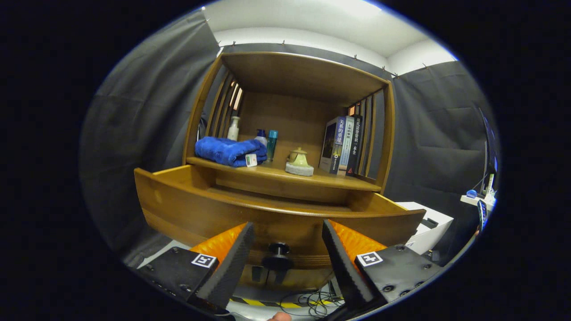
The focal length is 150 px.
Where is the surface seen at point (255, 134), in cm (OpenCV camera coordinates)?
(-16.3, -17.5, 68.1)

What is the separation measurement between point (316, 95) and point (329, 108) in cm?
11.6

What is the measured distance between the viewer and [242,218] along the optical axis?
0.16 m

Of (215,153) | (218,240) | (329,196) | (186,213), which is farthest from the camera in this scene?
(329,196)

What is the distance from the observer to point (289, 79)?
1.570 ft

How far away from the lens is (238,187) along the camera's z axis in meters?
0.51

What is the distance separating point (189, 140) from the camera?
312mm

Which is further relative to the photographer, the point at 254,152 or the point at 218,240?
the point at 254,152

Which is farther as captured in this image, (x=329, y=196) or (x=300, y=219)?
(x=329, y=196)

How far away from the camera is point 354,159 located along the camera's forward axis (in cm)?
52.9

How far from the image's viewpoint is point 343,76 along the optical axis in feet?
1.24

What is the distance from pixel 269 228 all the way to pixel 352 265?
4.61 inches

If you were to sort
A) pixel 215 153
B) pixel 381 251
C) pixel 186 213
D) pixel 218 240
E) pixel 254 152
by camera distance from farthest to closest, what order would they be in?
pixel 254 152 → pixel 215 153 → pixel 186 213 → pixel 218 240 → pixel 381 251

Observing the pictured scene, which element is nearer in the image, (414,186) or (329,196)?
(329,196)

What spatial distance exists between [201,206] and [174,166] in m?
0.96

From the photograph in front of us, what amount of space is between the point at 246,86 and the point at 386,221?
744 millimetres

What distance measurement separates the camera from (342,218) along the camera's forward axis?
16.5 cm

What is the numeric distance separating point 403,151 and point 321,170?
3.316ft

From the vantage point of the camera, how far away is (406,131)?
0.99 m

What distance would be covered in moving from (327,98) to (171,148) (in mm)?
1032

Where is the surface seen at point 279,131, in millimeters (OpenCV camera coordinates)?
(-48, -191, 685)

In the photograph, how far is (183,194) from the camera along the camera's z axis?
153 mm

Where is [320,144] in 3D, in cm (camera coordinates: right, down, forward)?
(15.5, -12.2, 70.1)
